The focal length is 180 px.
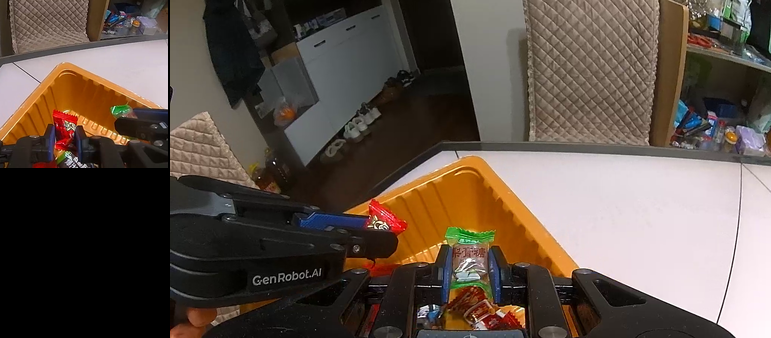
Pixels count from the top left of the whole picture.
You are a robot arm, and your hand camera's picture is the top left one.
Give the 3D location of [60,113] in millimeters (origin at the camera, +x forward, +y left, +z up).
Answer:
(157, 20, -27)

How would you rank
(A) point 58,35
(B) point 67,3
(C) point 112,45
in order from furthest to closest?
(A) point 58,35 → (B) point 67,3 → (C) point 112,45

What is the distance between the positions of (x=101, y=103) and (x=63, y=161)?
3.73 inches

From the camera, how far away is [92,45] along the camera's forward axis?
0.41 meters

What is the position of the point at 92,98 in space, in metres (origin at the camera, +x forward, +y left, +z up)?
(0.252, -0.012, -0.019)

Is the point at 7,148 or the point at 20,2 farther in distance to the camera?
the point at 20,2

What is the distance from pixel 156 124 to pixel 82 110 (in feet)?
0.45

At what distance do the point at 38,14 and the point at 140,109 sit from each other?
2.748 feet

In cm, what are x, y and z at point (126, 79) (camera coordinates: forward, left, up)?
(35.2, -8.6, 0.9)

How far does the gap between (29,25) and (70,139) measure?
2.838 ft

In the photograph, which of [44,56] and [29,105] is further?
[44,56]

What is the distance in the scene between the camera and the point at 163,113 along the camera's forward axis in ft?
0.55

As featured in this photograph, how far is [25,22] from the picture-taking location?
2.823 feet

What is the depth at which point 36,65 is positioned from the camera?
1.102 feet

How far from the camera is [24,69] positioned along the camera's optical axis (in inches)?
12.80

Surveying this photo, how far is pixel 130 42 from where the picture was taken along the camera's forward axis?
1.466 ft

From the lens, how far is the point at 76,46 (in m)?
0.40

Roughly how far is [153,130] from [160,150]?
56mm

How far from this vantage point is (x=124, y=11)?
1071 millimetres

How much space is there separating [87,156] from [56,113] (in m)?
0.07

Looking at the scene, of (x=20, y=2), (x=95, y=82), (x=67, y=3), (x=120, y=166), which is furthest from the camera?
(x=67, y=3)

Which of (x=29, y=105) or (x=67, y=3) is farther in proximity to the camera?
(x=67, y=3)

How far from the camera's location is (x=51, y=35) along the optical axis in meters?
0.99
